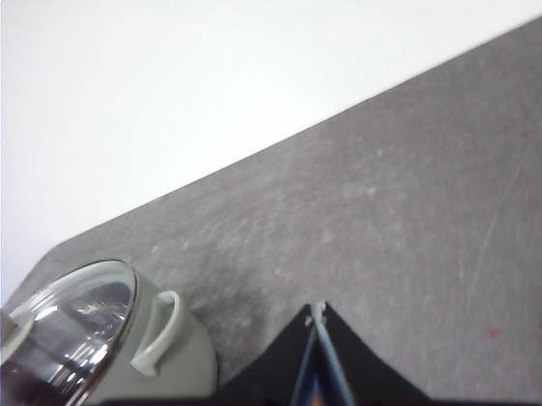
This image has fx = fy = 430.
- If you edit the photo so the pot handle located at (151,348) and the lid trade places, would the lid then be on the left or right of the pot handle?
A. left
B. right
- B. right
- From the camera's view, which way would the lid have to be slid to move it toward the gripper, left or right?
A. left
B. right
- B. right
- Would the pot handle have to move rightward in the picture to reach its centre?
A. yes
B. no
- A. yes
